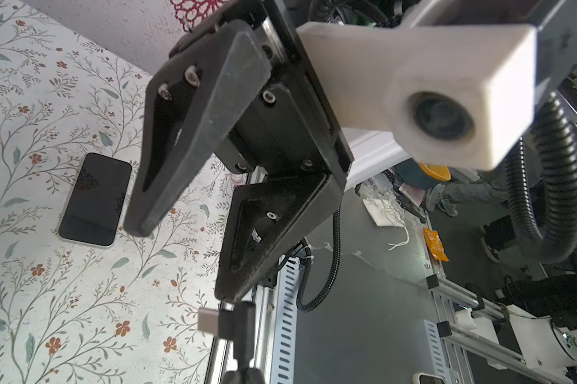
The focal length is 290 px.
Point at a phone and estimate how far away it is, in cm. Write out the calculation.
Pixel: (94, 200)
Opposite edges: (83, 243), (108, 156)
Span in pixels = sqrt((108 - 83)**2 + (243 - 156)**2) = 91 px
True span ~ 13.8 cm
Depth = focal length * true span / span in pixels = 290 * 13.8 / 91 = 44.0 cm
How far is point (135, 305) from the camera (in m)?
0.38
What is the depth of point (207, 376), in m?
0.37
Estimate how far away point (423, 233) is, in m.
0.78
